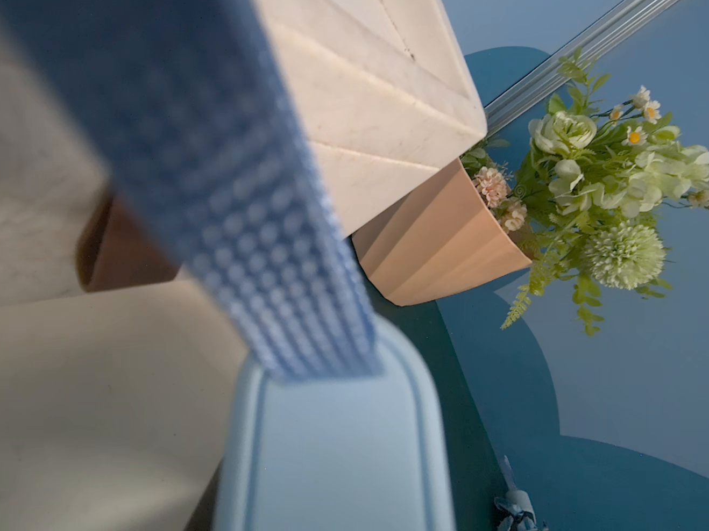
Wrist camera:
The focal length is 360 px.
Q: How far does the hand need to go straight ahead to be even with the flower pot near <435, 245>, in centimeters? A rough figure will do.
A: 29 cm.
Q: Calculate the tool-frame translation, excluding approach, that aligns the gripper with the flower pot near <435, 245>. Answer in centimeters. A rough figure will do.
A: 14 cm to the right, then 11 cm down.
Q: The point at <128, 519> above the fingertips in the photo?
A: No.
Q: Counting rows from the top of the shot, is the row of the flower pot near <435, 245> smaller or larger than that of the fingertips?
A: Smaller.
